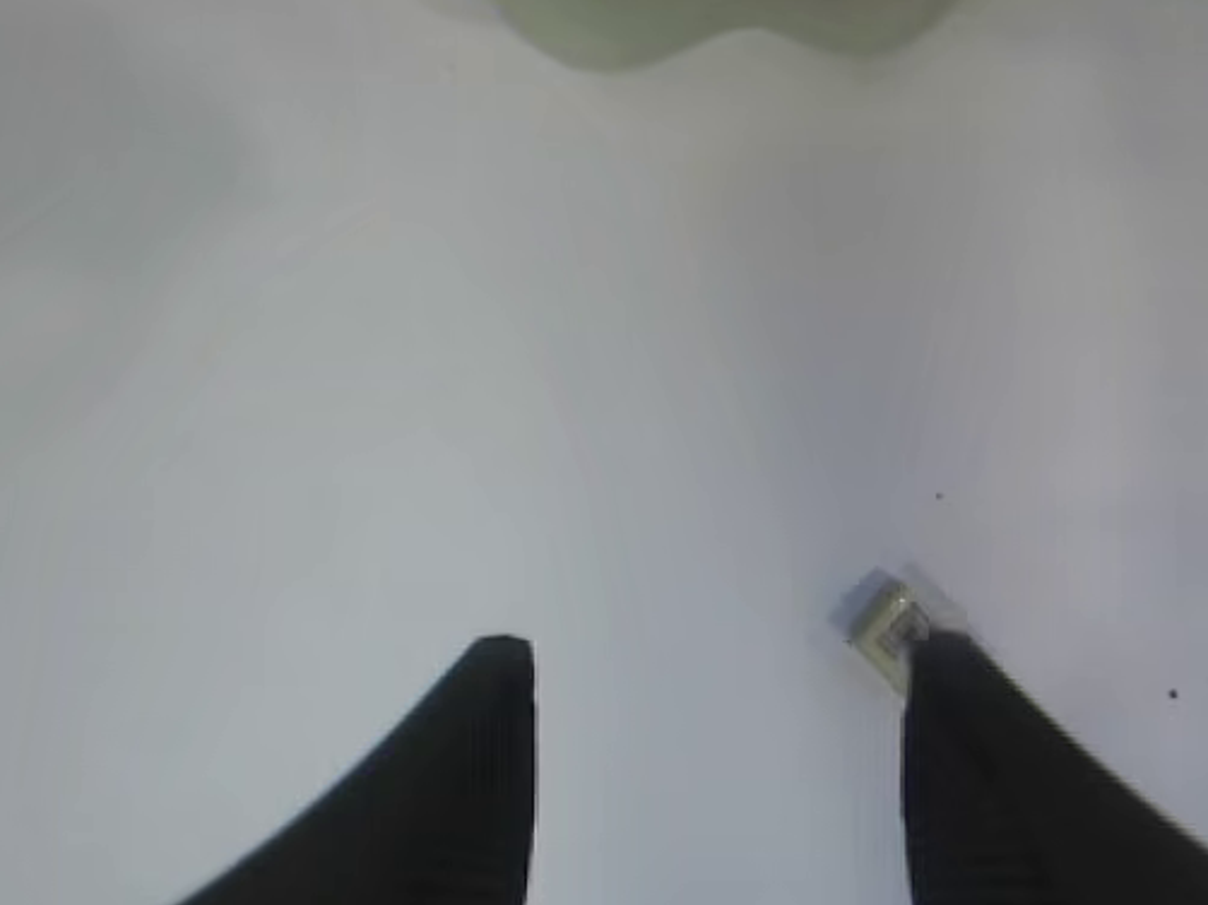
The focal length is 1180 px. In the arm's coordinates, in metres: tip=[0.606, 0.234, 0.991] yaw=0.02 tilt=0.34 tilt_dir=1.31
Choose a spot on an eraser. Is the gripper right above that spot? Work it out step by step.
Eraser: pixel (879, 624)
Spot straight below the gripper: (638, 489)
Error right in the picture ≈ 0.067 m
Error up in the picture ≈ -0.036 m
Picture right, in the arm's axes = (cos(yaw), sin(yaw)) = (cos(0.02), sin(0.02)) = (1.000, 0.020)
Picture up, in the arm's axes = (-sin(yaw), cos(yaw)) = (-0.020, 1.000)
Move = error right · picture right + error up · picture up = 0.067 · (1.000, 0.020) + (-0.036) · (-0.020, 1.000) = (0.068, -0.035) m
New position = tip + move = (0.606, 0.234) + (0.068, -0.035) = (0.674, 0.199) m
Length of the move = √(0.068² + (-0.035)²) = 0.076 m
Lined up (within 0.02 m)? 0.076 ≥ 0.02, so no
